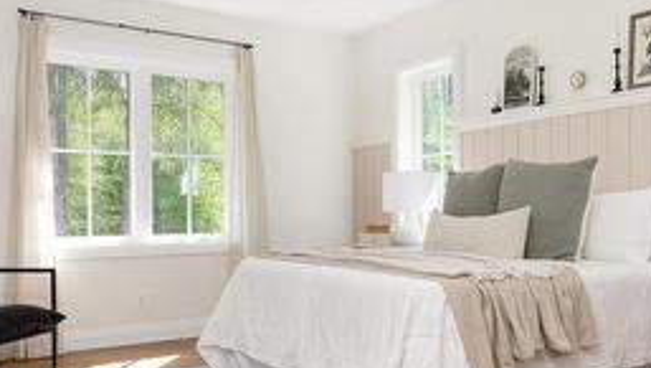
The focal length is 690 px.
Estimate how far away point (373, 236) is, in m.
5.15
